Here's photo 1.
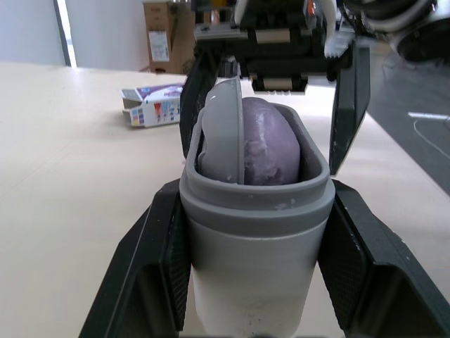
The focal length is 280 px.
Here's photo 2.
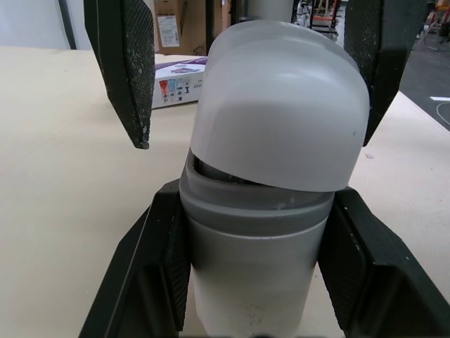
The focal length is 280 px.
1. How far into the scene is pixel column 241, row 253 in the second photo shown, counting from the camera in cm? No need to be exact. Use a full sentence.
Pixel column 241, row 253 in the second photo shown sits 7 centimeters from the camera.
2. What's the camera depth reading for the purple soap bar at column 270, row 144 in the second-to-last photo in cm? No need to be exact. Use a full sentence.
The camera is separated from the purple soap bar at column 270, row 144 in the second-to-last photo by 7 centimeters.
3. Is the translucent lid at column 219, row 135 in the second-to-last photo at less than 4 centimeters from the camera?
no
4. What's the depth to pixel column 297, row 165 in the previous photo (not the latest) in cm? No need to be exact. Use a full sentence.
The camera sees pixel column 297, row 165 in the previous photo (not the latest) at a depth of 8 centimeters.
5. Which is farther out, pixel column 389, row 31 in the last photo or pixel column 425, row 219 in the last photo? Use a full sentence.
Between pixel column 389, row 31 in the last photo and pixel column 425, row 219 in the last photo, the greater distance from the camera belongs to pixel column 425, row 219 in the last photo.
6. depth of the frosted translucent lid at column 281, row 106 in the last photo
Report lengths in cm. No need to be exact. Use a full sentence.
The depth at the frosted translucent lid at column 281, row 106 in the last photo is 6 centimeters.
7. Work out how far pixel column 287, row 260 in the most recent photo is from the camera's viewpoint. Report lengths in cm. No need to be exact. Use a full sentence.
Looking through the camera, pixel column 287, row 260 in the most recent photo is about 7 centimeters away.
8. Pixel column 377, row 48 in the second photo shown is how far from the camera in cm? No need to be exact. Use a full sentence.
The estimated depth of pixel column 377, row 48 in the second photo shown from the camera is 7 centimeters.
